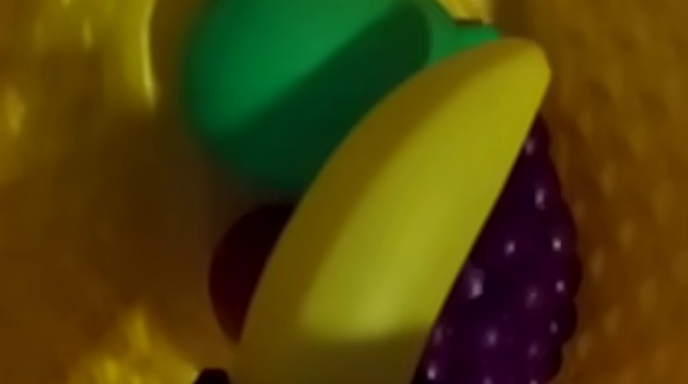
the point at (556, 215) distance from lens = 18.7 cm
the green pear at (271, 70) to the point at (561, 233) dist = 10.3 cm
camera depth of the green pear at (271, 70) = 14.8 cm
the point at (228, 33) depth from viewpoint = 14.9 cm
sensor-to-point at (578, 297) distance = 20.0 cm
camera range to the point at (485, 261) = 17.9 cm
distance from camera to the point at (632, 215) = 17.5 cm
measured depth of the point at (561, 233) = 18.9 cm
